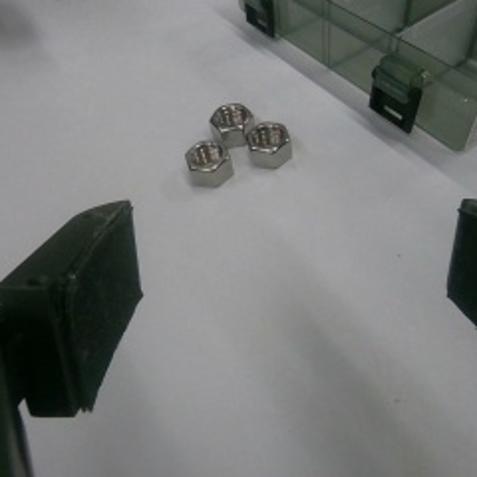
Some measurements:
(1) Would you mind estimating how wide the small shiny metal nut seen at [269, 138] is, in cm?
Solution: 2.0
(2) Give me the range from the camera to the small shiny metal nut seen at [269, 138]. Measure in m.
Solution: 0.220
